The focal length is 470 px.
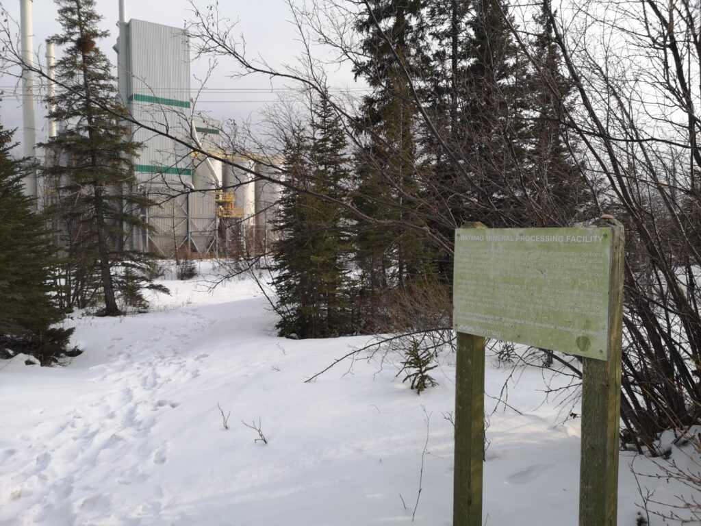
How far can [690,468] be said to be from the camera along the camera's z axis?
116 inches

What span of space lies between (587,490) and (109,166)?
16520mm

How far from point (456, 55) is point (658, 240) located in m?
3.17

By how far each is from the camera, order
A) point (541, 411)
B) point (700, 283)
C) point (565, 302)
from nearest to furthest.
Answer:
1. point (565, 302)
2. point (700, 283)
3. point (541, 411)

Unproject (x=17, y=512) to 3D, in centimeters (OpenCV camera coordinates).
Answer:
(-244, 183, 347)

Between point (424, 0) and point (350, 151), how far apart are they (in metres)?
1.77

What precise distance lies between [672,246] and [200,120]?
165 inches

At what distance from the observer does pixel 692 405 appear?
3.15 metres

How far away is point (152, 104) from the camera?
12.5ft

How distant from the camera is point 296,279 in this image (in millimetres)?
12742

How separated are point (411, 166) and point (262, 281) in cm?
1799

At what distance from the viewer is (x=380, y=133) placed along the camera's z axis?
4.76 m

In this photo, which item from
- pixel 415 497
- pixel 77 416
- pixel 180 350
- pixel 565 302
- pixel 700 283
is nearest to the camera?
pixel 565 302

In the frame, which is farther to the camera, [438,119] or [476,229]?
[438,119]

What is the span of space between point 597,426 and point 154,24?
3131cm

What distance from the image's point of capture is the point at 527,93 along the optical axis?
3.61m

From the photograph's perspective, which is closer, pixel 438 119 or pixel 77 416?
pixel 438 119

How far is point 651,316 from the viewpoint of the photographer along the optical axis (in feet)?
9.87

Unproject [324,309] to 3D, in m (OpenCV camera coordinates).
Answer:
(-0.68, 1.23, 12.64)

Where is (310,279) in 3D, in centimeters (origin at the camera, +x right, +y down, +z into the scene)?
(-103, 42, 1227)

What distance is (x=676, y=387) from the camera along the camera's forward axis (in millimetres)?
3012

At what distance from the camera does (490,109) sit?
446 centimetres
